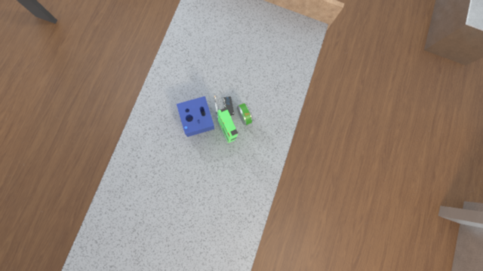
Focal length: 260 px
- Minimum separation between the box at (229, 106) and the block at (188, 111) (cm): 6.0
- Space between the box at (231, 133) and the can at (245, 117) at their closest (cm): 5.3
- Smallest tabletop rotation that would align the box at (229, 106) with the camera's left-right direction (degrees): 79
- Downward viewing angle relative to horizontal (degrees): 80
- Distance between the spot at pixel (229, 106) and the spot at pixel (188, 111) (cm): 16.8
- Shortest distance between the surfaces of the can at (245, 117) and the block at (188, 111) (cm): 10.8
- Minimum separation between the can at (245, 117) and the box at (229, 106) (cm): 1.4
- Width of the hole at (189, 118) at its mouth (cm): 2.9
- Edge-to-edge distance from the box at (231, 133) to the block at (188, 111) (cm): 2.3
